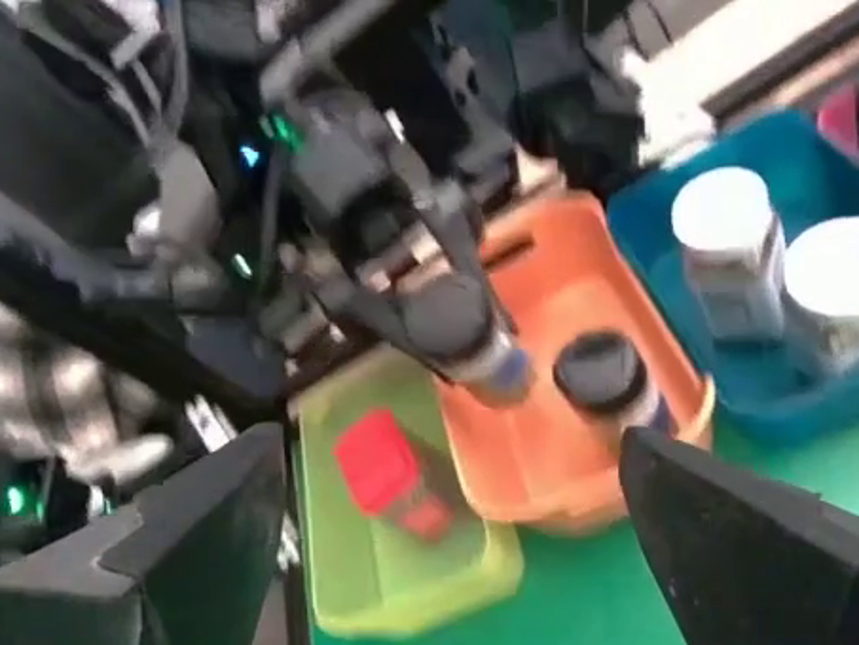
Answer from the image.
**Question:** Is the end effector positioned to the left of the small jar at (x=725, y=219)? (Y/N)
**Answer:** Y

**Question:** From the camera's view, to reach the blue tray at (x=784, y=406), which way must the orange tray at (x=535, y=463) travel horizontally?
**Answer:** right

**Question:** For moving the blue tray at (x=784, y=406) to the small jar, state the direction in the image: up or down.
**Answer:** up

**Question:** If you start at the orange tray at (x=535, y=463) and move toward the small jar in the picture, do you go down or up?
**Answer:** up

